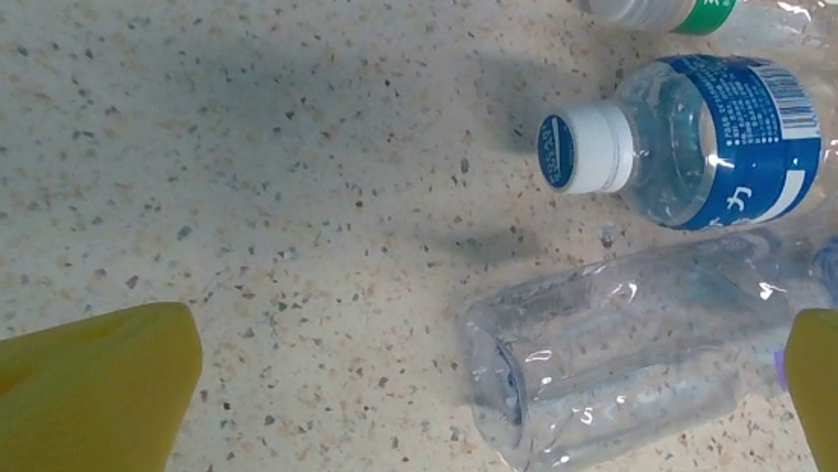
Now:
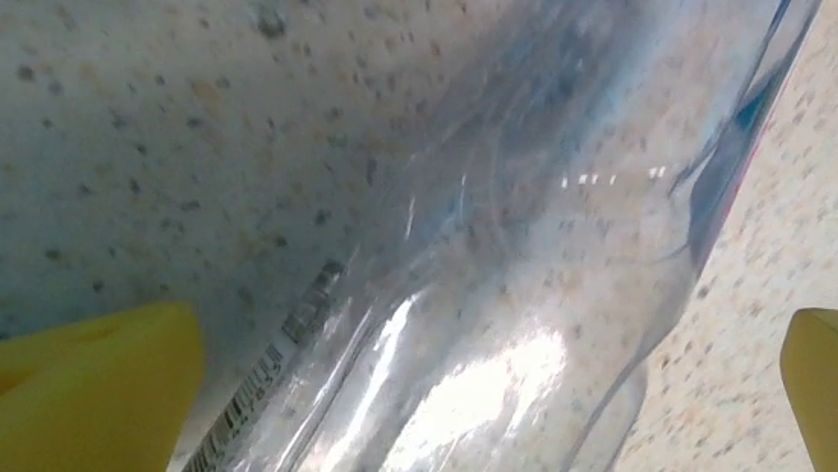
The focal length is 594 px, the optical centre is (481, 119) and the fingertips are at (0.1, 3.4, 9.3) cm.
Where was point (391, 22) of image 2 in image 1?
[659, 257]
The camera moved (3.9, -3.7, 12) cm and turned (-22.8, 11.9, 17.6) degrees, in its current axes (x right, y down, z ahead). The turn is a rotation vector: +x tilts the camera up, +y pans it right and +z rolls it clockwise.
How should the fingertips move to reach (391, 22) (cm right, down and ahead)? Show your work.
Match in image 1: (659, 257)
Lens distortion: small
Without the rotation = (659, 257) rotated by (22.8, -11.9, -17.6) degrees = (527, -20)
Disparity in x = 527 - 391 = 136 px
Pixels from centre = 527 - 481 = 46 px
Depth = (focal length · move right - pixels from centre · move ahead) / disparity = (594 · 3.9 - 46 · 12) / 136 = (2316.6 - 552) / 136 = 1764.6 / 136 = 13.0 cm
Right of the camera = (x - centre x) · depth / focal length = (391 - 481) · 13.0 / 594 = -2.0 cm
Down from the camera = (y - centre y) · depth / focal length = (22 - 119) · 13.0 / 594 = -2.1 cm
From the fingertips = (right, down, depth) - fingertips = (-2.0, -2.1, 13.0) - (0.1, 3.4, 9.3) = (-2.1, -5.5, 3.7) cm
If I closed now, would that point be between the fingertips? no
